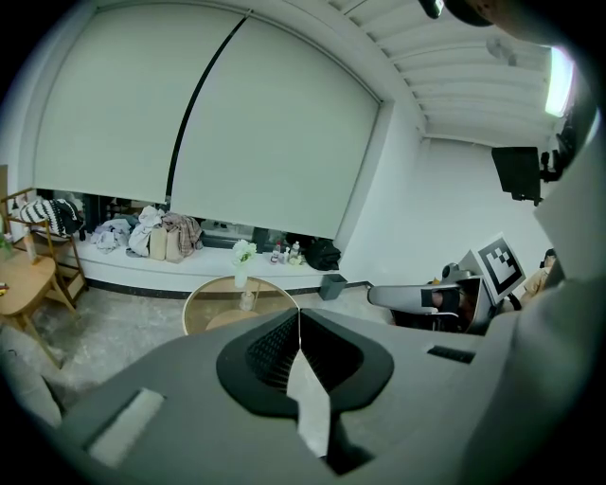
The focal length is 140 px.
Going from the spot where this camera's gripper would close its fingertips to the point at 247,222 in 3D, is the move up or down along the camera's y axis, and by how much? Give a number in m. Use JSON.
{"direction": "up", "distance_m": 0.208}

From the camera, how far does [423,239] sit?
163.5cm

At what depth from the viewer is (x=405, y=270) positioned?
1807 millimetres

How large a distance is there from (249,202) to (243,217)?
139mm

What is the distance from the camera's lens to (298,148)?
113.0 centimetres

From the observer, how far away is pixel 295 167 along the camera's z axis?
119.1 cm

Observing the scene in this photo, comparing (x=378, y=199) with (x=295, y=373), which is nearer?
(x=295, y=373)

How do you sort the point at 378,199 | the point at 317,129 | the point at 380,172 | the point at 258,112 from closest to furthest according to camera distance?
the point at 258,112 < the point at 317,129 < the point at 380,172 < the point at 378,199

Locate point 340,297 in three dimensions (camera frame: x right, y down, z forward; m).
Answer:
(0.532, 0.760, 1.762)

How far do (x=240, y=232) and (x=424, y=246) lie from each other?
2387 mm

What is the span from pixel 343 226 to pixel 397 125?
4.763ft

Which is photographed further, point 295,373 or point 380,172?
point 380,172

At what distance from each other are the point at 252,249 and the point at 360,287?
2.02m

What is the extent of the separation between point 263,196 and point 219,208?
14.99 inches

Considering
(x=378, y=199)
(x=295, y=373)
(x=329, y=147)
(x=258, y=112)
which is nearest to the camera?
(x=295, y=373)

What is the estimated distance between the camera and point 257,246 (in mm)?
1383

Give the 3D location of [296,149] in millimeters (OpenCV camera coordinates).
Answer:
(-25, -790, 1126)

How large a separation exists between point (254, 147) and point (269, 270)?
104.4 cm

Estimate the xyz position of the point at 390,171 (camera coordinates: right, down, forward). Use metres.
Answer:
(1.107, -0.830, 1.482)

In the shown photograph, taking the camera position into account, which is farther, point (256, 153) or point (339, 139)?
point (339, 139)

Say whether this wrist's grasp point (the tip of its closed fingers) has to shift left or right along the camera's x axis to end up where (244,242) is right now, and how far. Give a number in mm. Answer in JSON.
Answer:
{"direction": "left", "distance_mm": 305}

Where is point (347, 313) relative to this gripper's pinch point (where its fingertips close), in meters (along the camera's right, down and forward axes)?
(0.540, 0.796, 1.403)

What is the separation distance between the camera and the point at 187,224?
2.993ft

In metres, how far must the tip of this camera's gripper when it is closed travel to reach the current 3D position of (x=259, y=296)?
0.94

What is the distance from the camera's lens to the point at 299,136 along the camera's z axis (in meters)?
1.09

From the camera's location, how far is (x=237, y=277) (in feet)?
2.56

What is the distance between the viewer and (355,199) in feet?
5.12
